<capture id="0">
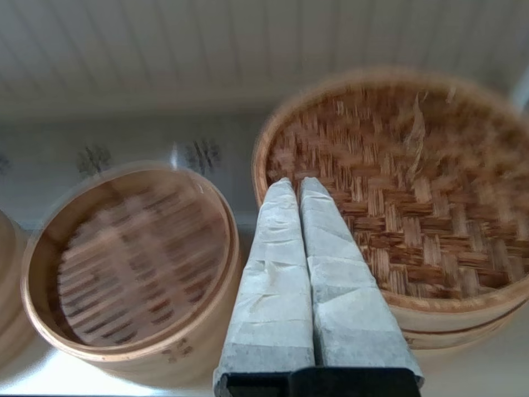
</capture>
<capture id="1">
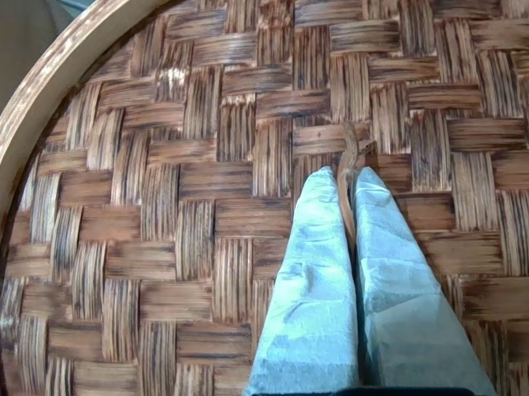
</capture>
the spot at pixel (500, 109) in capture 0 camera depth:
14.1 in.
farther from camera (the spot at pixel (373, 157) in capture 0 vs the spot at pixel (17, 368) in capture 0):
The spot at pixel (17, 368) in capture 0.
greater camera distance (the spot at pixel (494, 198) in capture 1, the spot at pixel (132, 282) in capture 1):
The spot at pixel (132, 282) in capture 1.
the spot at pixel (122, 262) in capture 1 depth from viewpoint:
6.3 in.
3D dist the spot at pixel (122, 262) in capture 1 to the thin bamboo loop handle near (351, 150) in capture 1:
3.7 in.
